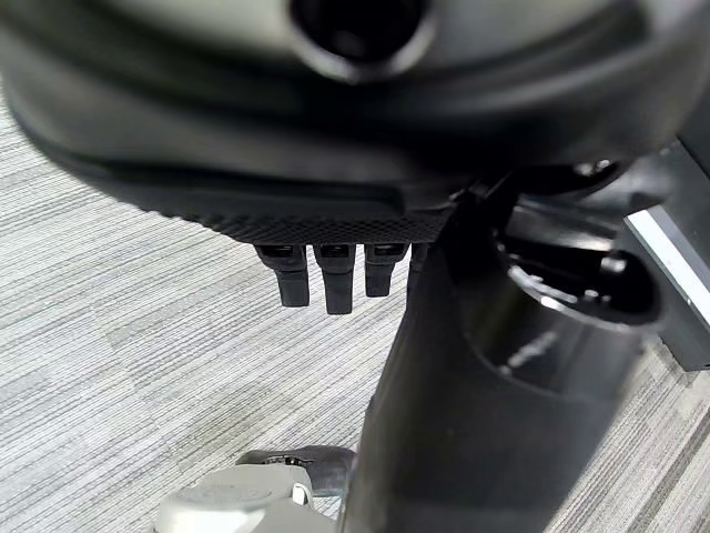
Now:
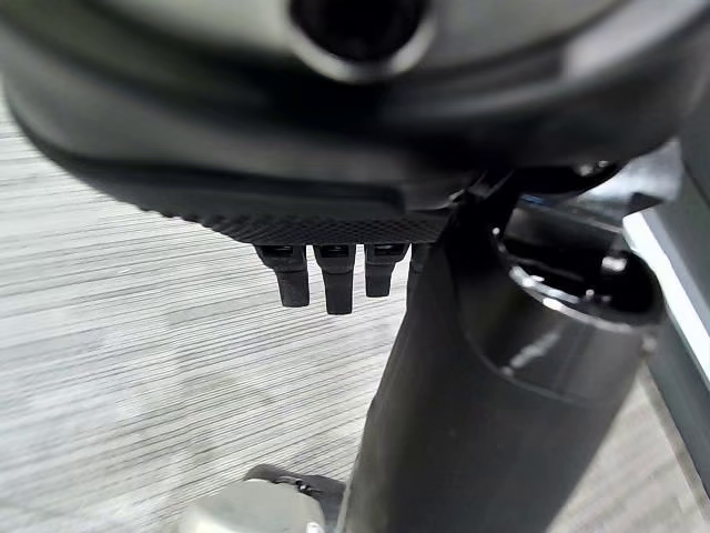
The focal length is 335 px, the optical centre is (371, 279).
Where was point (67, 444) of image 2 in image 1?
[82, 478]
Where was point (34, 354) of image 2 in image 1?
[22, 406]
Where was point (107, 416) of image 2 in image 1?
[111, 443]
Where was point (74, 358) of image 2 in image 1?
[61, 398]
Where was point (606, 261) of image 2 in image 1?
on the gripper
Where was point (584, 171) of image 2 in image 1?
on the gripper
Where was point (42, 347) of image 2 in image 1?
[27, 396]
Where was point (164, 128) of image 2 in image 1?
on the gripper
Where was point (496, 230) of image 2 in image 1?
on the gripper
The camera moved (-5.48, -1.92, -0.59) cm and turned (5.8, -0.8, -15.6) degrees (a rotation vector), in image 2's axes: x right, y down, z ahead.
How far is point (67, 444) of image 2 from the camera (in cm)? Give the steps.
Match in image 1: (82, 478)
Lens distortion: small
Without the rotation = (82, 478) rotated by (-5.8, 0.8, 15.6) degrees = (25, 432)
Parallax in x = 25 - 67 = -42 px
Pixels from centre = 25 - 371 = -346 px
Depth = (focal length * move right - pixels from centre * move ahead) / parallax = (335 * (-5.48) - (-346) * (-0.59)) / (-42) = (-1835.8 - 204.14) / (-42) = -2039.94 / (-42) = 48.6 cm
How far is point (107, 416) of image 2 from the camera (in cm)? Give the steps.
Match in image 1: (111, 443)
Lens distortion: small
Without the rotation = (111, 443) rotated by (-5.8, 0.8, 15.6) degrees = (67, 405)
Parallax in x = 67 - 107 = -40 px
Pixels from centre = 67 - 371 = -304 px
Depth = (focal length * move right - pixels from centre * move ahead) / parallax = (335 * (-5.48) - (-304) * (-0.59)) / (-40) = (-1835.8 - 179.36) / (-40) = -2015.16 / (-40) = 50.4 cm
